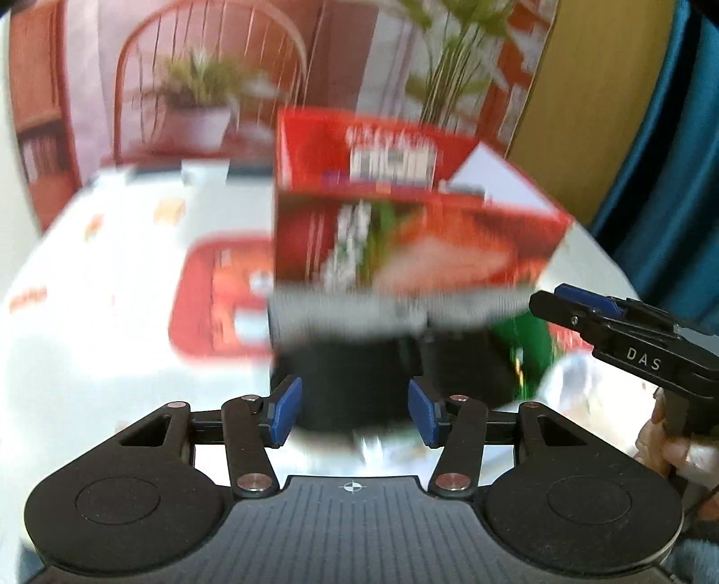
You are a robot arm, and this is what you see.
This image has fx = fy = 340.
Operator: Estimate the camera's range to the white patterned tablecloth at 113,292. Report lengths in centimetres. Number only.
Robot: 28.0
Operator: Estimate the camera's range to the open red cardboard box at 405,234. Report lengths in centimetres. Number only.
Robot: 27.2
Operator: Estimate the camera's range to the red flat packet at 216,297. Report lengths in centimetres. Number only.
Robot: 30.4
